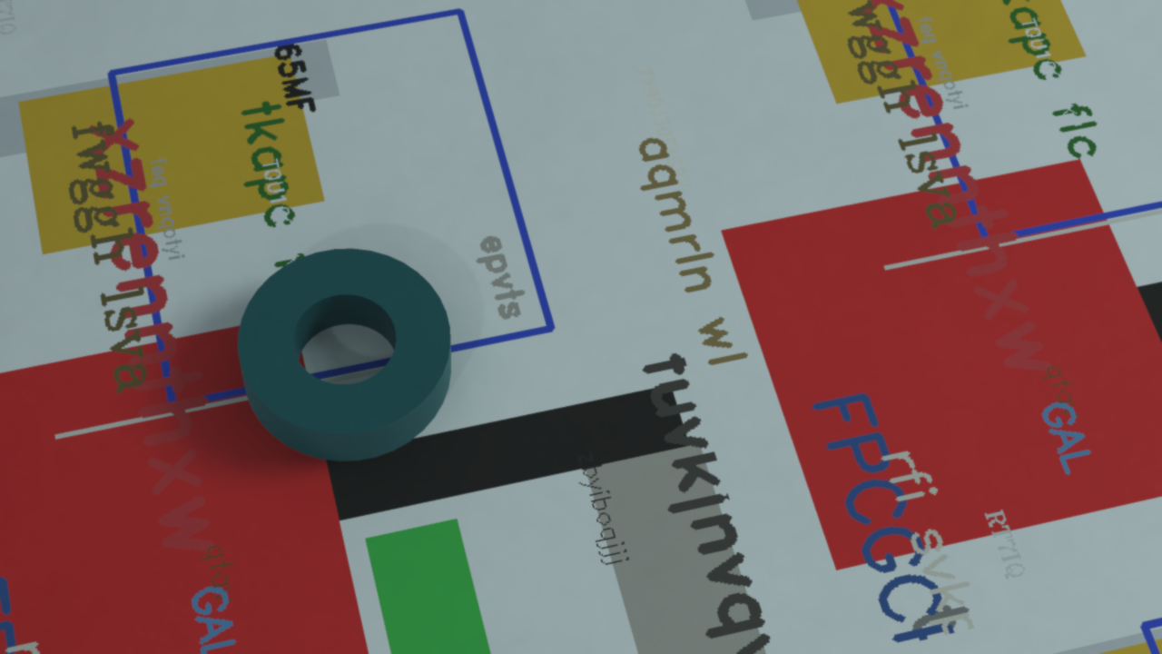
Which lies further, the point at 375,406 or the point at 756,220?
the point at 756,220

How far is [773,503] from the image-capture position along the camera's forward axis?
661 millimetres

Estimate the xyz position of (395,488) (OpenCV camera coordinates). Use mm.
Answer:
(-57, 50, 657)

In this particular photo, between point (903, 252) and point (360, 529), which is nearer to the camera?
point (360, 529)

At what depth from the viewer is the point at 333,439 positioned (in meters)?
0.648

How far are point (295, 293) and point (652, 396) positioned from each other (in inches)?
4.62

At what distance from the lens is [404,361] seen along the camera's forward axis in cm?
65.8

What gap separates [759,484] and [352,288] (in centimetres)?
14.2

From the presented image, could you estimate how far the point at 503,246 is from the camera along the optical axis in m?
0.702

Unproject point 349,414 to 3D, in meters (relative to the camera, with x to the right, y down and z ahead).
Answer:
(-0.070, 0.027, 0.648)

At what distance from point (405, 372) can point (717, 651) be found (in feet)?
0.419

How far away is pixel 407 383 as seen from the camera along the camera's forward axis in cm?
65.4

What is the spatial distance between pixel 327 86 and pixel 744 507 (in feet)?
0.683

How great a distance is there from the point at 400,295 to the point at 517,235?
2.14 inches

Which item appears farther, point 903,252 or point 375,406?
point 903,252

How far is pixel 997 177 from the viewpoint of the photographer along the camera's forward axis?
725mm

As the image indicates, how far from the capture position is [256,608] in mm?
636

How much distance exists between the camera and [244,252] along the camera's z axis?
2.286ft

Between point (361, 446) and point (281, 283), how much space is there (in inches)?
2.33

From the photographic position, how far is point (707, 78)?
740 millimetres

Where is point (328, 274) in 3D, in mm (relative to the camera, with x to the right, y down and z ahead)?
(-80, -17, 672)
